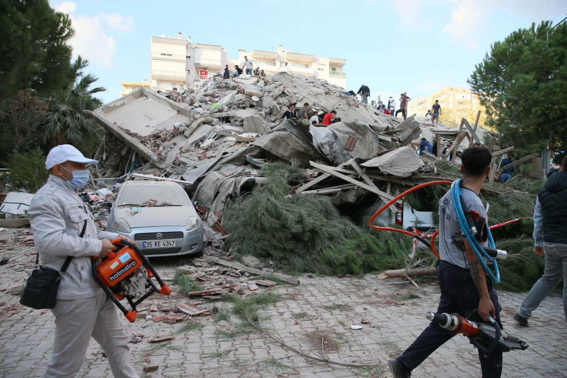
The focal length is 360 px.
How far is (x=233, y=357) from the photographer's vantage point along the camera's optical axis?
3.40 metres

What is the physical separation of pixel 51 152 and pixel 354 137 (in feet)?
24.4

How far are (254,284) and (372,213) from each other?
10.0 ft

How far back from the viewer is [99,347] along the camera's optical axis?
3.54 meters

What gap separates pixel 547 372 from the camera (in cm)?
324

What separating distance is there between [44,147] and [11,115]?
257 cm

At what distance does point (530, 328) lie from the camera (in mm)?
4184

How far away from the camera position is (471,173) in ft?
8.57

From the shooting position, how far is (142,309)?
14.9 ft

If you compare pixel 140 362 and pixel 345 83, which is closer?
pixel 140 362

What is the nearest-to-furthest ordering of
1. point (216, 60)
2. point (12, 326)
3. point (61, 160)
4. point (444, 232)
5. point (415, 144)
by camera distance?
point (61, 160), point (444, 232), point (12, 326), point (415, 144), point (216, 60)

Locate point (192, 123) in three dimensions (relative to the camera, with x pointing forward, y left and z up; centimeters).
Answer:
(1437, 362, 259)

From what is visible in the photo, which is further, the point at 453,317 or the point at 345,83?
the point at 345,83

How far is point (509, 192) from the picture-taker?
6.77 m

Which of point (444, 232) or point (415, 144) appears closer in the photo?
point (444, 232)

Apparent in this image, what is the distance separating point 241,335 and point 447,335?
2.11 meters

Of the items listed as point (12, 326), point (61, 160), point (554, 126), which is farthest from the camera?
point (554, 126)

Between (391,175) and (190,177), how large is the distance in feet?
18.5

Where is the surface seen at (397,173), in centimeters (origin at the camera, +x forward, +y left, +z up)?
(710, -225, 30)

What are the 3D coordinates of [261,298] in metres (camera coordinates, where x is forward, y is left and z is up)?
(4.87, 0.29, -1.47)

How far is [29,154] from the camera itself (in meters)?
15.1

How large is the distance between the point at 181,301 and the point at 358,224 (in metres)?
4.13

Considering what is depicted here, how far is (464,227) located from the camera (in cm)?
246
